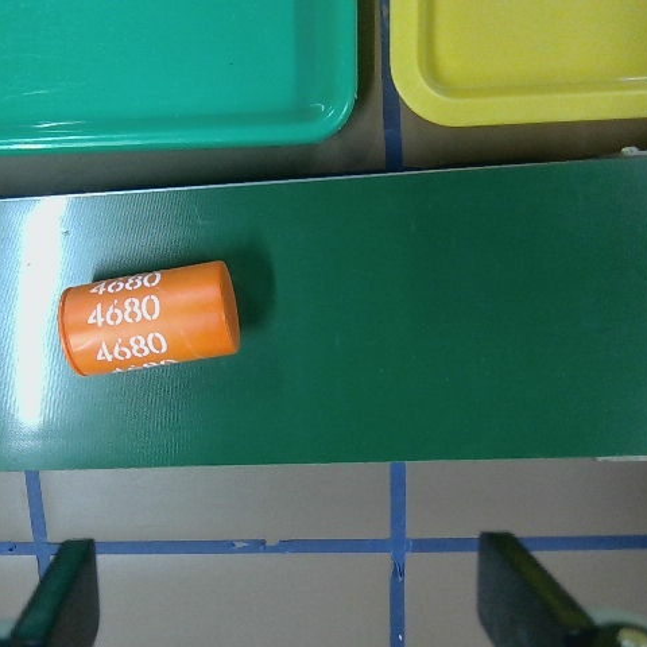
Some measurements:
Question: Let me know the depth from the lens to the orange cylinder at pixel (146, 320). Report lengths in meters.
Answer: 0.292 meters

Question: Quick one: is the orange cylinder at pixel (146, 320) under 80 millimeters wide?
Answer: yes

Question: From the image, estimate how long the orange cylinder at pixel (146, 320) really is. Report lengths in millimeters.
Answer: 87 millimeters

